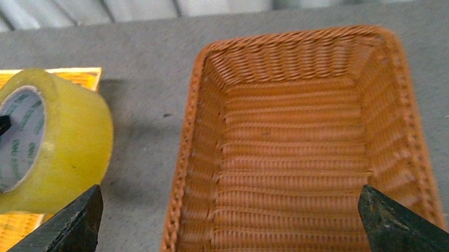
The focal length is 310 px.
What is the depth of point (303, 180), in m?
0.352
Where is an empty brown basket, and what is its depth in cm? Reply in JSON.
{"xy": [301, 166], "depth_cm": 36.2}
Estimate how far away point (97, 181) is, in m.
0.244
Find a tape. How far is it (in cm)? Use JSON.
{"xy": [65, 144], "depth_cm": 21.7}
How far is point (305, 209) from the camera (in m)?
0.335
